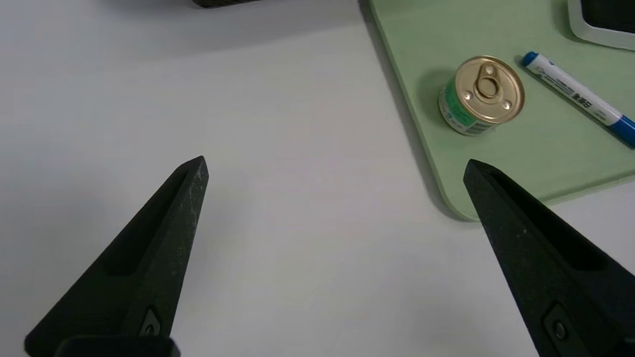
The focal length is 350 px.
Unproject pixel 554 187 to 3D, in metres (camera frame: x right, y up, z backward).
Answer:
(0.221, -0.008, -0.326)

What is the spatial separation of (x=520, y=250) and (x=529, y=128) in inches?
11.79

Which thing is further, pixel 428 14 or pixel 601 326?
pixel 428 14

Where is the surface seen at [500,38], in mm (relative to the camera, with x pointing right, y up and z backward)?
(193, 148, -368)

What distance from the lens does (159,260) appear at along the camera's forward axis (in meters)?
0.079

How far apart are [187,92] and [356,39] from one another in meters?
0.173

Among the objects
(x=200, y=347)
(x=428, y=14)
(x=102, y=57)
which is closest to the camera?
(x=200, y=347)

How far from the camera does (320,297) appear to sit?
27.4 centimetres

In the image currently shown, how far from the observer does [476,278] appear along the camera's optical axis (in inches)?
11.59

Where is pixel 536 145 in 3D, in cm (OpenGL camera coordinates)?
(21.1, 3.1, -33.6)

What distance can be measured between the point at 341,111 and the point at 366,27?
101mm

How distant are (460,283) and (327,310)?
0.115m

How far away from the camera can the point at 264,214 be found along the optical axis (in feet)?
0.943

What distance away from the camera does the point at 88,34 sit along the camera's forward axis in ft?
1.029

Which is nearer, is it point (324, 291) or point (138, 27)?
point (324, 291)

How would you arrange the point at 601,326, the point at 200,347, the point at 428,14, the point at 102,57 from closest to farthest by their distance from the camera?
the point at 601,326 < the point at 200,347 < the point at 102,57 < the point at 428,14

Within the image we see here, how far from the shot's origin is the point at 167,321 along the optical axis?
83mm

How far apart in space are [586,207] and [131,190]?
40.7cm

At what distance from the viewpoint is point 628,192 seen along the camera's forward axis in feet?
1.102

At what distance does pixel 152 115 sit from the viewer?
29.9 cm

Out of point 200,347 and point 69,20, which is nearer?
point 200,347

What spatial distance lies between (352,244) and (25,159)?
27.8cm

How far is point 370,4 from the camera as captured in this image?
1.151ft
